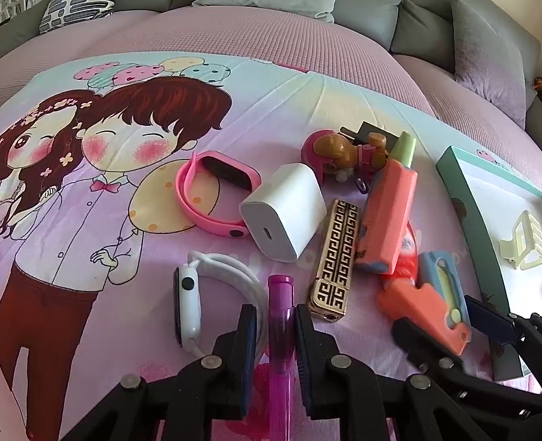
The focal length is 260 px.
Question: distance from camera to point 284,388?
A: 0.046 m B: 0.099 m
Answer: B

Question: depth from camera for point 117,286
A: 0.223 m B: 0.126 m
Answer: B

Question: Taking 0.045 m as the threshold, is point 306,315 beyond it from the camera?
A: Yes B: No
Answer: A

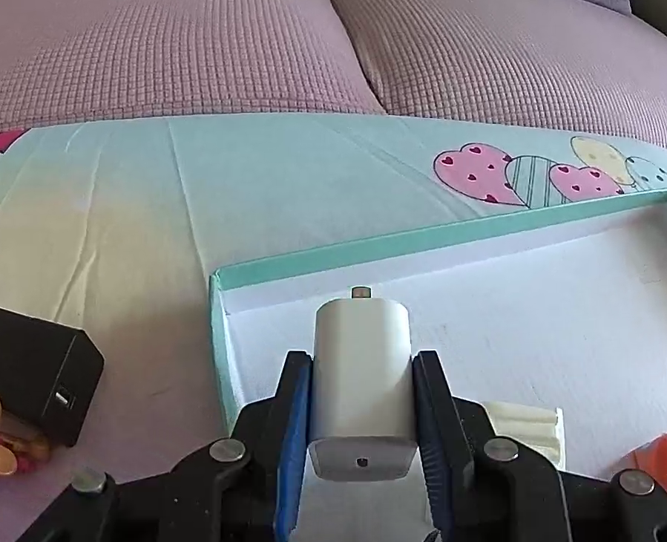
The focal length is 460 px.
Question: distance from camera to point 225,500?
A: 0.073 m B: 0.153 m
Answer: A

Question: depth from camera for point 213,96
A: 0.147 m B: 0.675 m C: 0.315 m
Answer: C

Question: Taking 0.1 m as the threshold, is point 240,203 beyond it from the camera?
A: Yes B: No
Answer: A

